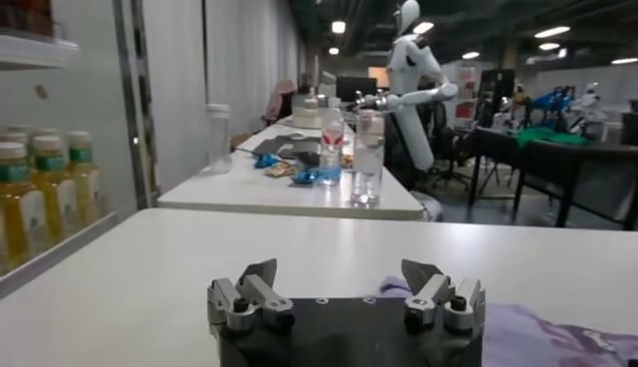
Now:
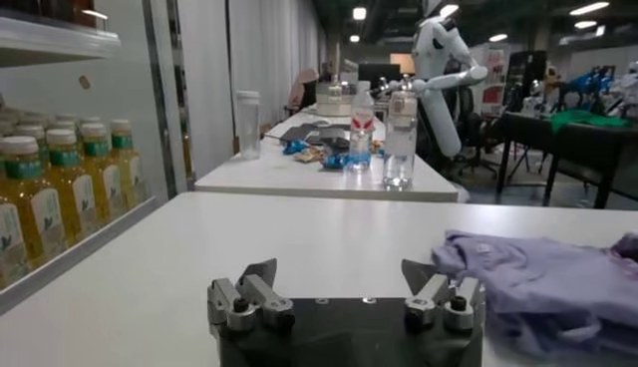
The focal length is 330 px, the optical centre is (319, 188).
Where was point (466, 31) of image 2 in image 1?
[439, 49]
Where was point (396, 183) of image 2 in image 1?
[363, 200]
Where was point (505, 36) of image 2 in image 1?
[477, 54]
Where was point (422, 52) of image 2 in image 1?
[396, 68]
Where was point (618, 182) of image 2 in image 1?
[578, 195]
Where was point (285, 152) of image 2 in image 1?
[256, 165]
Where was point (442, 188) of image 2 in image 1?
[408, 206]
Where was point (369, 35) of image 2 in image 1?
[348, 48]
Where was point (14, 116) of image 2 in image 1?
out of view
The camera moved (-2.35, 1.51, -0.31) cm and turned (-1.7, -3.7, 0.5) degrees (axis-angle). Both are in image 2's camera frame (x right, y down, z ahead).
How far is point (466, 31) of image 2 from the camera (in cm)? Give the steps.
In image 1: (439, 49)
Lens distortion: small
With the camera's turn undone = (439, 49) rotated by (1.7, 3.7, -0.5) degrees = (464, 32)
Parallax in x = 464 - 466 = -2 px, too small to triangulate
Depth by eye: about 607.7 cm
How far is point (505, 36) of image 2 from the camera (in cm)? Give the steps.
In image 1: (477, 54)
Lens distortion: small
With the camera's turn undone = (477, 54) rotated by (1.7, 3.7, -0.5) degrees = (505, 36)
Parallax in x = 505 - 505 = 0 px, too small to triangulate
Depth by eye: about 591.5 cm
